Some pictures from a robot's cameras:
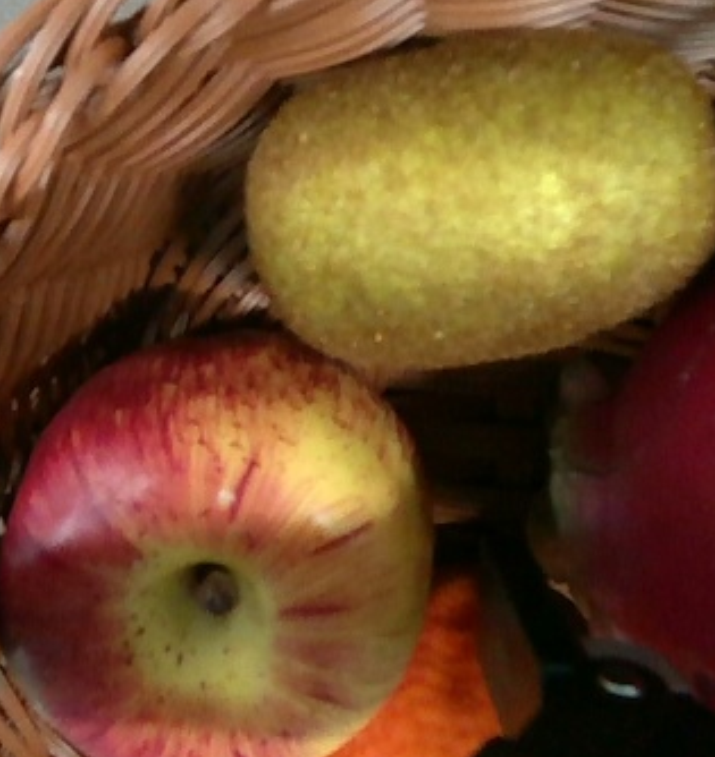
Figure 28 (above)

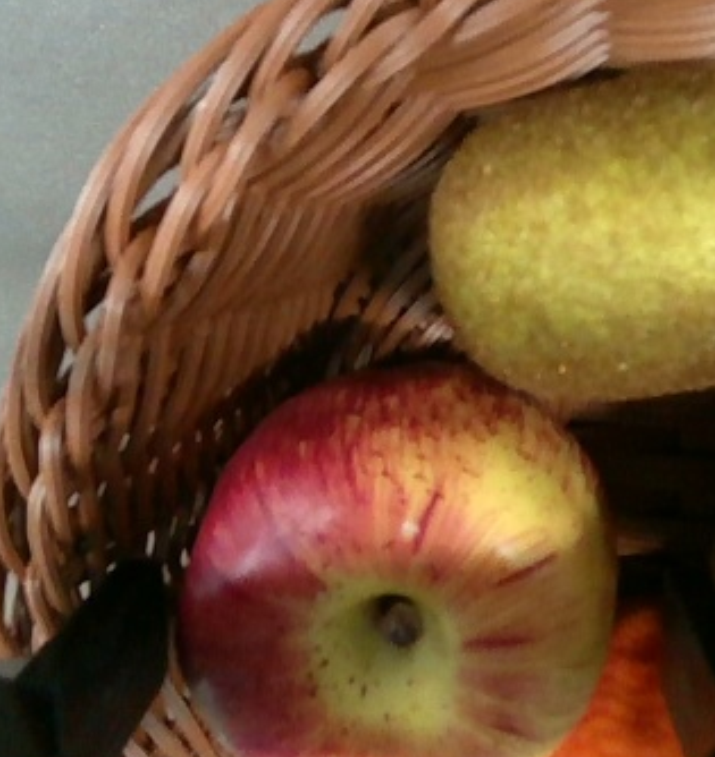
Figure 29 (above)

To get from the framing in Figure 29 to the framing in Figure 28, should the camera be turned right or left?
right
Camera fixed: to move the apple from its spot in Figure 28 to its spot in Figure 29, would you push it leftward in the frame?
no
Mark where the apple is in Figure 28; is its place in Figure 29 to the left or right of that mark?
right
